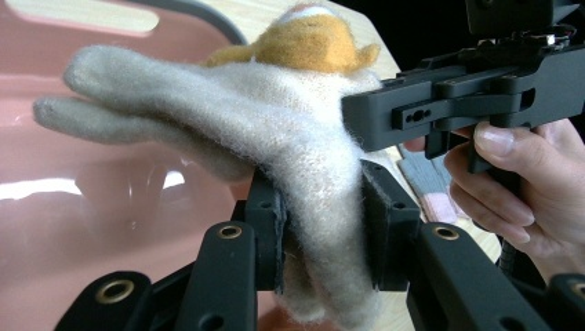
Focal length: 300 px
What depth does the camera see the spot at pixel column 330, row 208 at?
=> 8.3 centimetres
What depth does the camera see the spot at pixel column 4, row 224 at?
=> 17.4 centimetres
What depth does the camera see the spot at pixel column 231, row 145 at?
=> 9.5 centimetres
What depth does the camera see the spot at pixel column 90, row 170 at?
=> 21.4 centimetres
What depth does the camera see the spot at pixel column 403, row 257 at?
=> 7.6 centimetres
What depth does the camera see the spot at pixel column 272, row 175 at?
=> 9.0 centimetres
